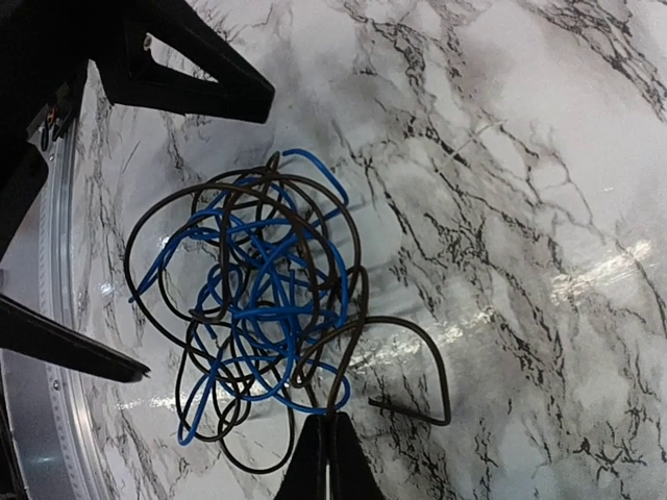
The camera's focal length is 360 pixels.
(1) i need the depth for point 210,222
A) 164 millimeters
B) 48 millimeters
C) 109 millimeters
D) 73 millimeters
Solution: A
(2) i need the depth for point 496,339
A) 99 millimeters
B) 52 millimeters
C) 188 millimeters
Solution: A
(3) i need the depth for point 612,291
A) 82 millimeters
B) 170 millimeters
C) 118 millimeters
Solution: A
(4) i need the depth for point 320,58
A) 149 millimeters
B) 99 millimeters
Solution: A
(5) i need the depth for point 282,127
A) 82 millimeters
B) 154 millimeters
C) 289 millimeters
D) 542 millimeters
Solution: B
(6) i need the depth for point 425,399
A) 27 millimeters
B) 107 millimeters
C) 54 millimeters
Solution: B
